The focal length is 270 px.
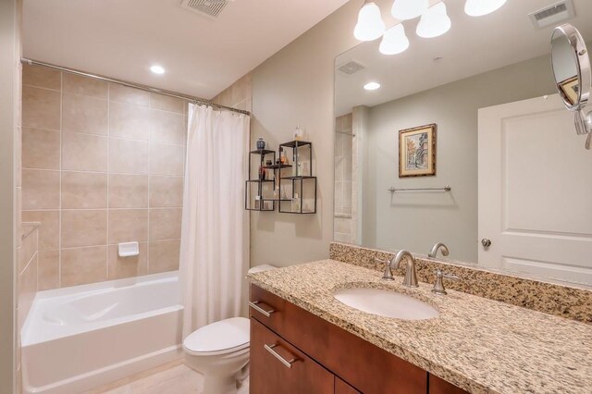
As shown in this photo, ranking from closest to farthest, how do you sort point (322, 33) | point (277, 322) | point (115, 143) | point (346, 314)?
point (346, 314) < point (277, 322) < point (322, 33) < point (115, 143)

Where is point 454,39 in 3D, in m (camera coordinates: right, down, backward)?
(0.70, -0.69, -1.17)

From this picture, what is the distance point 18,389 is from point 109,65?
7.72 feet

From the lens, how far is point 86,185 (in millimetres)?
2480

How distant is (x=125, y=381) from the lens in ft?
6.18

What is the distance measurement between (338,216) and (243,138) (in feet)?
3.96

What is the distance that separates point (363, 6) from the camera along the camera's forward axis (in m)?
1.31

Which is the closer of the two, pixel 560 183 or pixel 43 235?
pixel 560 183

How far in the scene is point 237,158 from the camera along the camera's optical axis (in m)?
2.32

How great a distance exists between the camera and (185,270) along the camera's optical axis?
211cm

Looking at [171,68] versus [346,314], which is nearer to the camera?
[346,314]

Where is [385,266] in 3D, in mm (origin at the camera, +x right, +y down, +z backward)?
(436, 341, -1298)

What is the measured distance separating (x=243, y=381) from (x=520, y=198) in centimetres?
200

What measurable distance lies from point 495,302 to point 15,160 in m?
2.23

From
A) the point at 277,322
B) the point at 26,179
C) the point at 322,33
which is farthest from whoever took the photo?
the point at 26,179

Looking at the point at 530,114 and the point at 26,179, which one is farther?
the point at 26,179

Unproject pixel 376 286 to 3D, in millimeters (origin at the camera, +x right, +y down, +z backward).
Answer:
(356, 392, -1169)

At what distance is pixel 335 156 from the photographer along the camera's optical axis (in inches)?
65.4

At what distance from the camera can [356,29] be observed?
137 cm

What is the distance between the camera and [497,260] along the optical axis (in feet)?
3.38

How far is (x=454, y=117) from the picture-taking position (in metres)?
1.16

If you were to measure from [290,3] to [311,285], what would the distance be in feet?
5.22

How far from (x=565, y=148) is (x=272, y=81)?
72.8 inches
